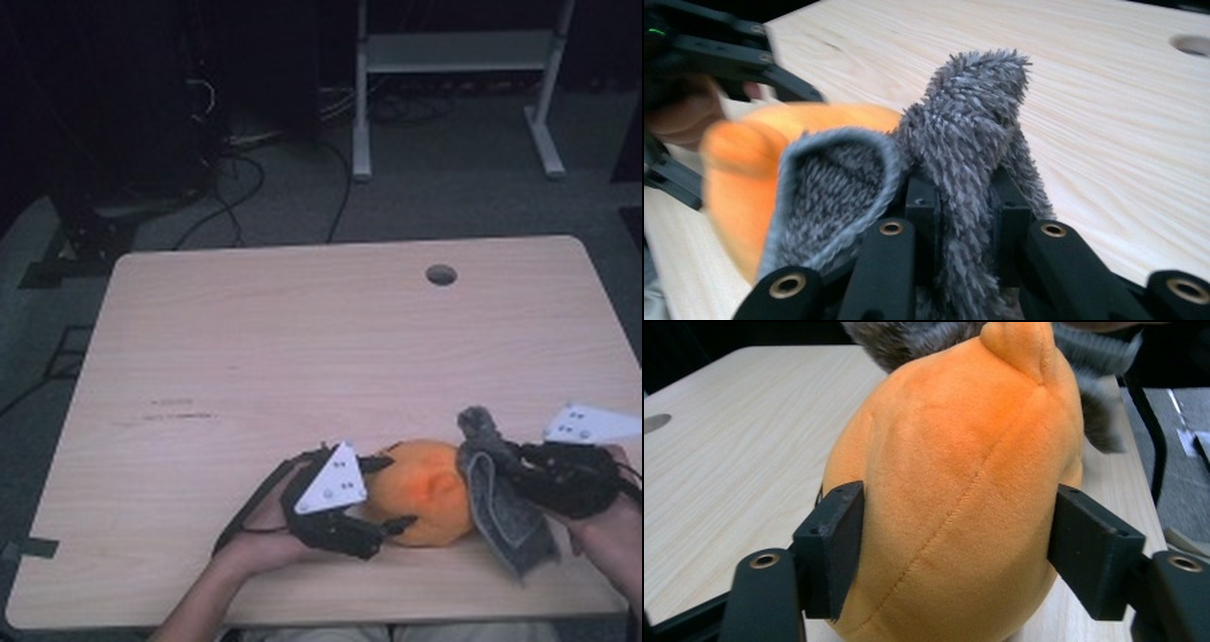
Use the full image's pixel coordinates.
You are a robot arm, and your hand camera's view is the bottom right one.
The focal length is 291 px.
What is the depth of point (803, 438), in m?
0.288
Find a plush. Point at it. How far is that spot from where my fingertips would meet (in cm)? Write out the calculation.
Where the fingertips would meet: pixel (951, 501), depth ≈ 11.4 cm
Plush: pixel (958, 497), depth ≈ 7.6 cm
Forward = object depth - fingertip depth = 7.6 - 11.4 = -3.8 cm
Right of the fingertips ≈ -0.1 cm
Down from the fingertips ≈ -0.3 cm
Distance = sqrt(forward^2 + right^2 + down^2) = sqrt((-3.8)^2 + (-0.1)^2 + (-0.3)^2) = 3.8 cm
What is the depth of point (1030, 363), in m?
0.081
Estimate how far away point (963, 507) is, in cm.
7.6
